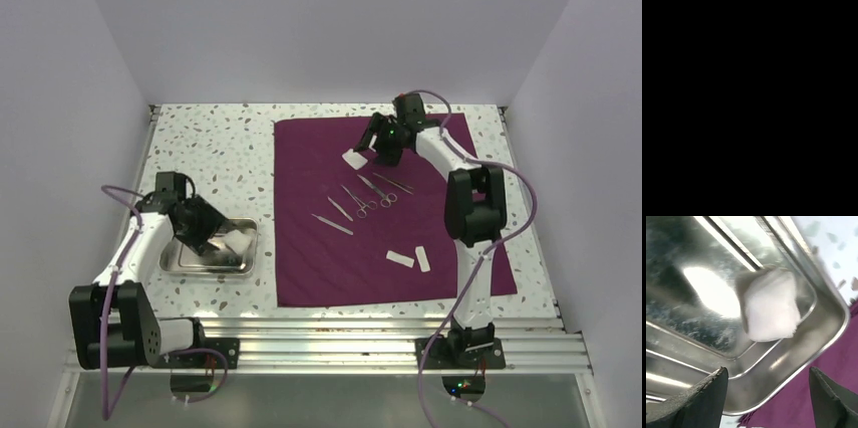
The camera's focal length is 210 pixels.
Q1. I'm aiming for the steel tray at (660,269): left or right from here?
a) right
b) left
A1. b) left

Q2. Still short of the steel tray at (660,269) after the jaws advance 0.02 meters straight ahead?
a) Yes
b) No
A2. a) Yes

